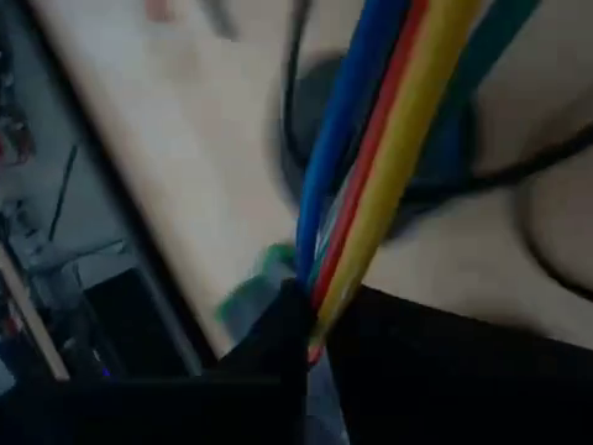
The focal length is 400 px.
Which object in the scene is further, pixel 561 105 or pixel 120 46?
pixel 120 46

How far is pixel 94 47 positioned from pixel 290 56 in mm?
208

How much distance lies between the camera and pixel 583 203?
0.120 m

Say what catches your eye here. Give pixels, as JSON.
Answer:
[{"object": "cables", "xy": [376, 174]}]

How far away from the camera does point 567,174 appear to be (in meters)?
0.121

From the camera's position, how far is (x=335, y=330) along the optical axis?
0.082 meters

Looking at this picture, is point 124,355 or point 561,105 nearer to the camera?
point 561,105

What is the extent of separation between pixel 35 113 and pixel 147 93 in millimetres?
3543

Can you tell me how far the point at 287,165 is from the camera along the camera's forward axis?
0.498 ft

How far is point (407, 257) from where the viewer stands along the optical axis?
0.558 feet

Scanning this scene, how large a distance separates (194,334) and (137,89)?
202mm

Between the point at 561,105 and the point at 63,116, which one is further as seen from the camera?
the point at 63,116

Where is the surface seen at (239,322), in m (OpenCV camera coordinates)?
(-0.033, 0.056, 0.225)

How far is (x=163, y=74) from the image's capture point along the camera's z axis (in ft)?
0.817

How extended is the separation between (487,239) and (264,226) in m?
0.122

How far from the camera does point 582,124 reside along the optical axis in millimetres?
114

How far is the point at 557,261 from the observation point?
130 mm

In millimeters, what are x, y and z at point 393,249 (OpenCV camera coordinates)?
(42, 12, 174)
